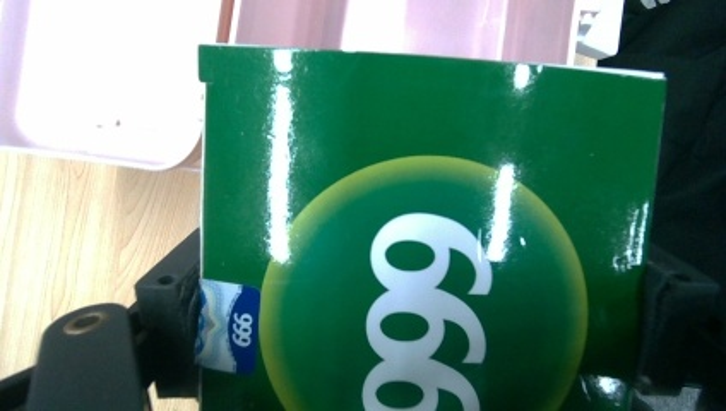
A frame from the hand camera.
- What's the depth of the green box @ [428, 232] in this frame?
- approximately 6.6 cm
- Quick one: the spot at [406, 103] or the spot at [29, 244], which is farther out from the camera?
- the spot at [29, 244]
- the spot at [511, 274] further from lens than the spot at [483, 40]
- no
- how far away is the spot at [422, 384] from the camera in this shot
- approximately 6.9 cm
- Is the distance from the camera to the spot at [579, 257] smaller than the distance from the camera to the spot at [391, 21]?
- yes
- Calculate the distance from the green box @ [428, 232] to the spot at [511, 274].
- approximately 1.7 cm
